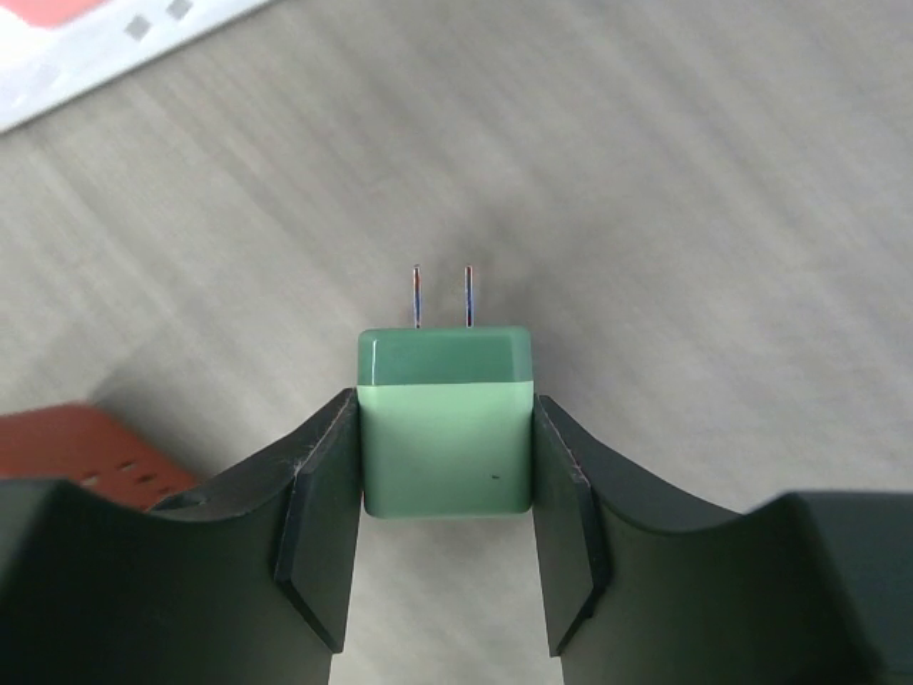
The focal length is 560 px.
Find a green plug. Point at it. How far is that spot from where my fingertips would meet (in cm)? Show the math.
Where the fingertips would meet: pixel (448, 409), depth: about 14.9 cm
Green plug: pixel (445, 393), depth: about 12.6 cm
Ahead = object depth - fingertip depth = 12.6 - 14.9 = -2.3 cm
Right of the fingertips: about 0.0 cm
Down from the fingertips: about -0.6 cm
Distance = sqrt(ahead^2 + right^2 + down^2) = sqrt((-2.3)^2 + 0.0^2 + (-0.6)^2) = 2.4 cm
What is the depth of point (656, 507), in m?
0.074
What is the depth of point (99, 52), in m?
0.171
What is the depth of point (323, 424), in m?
0.115
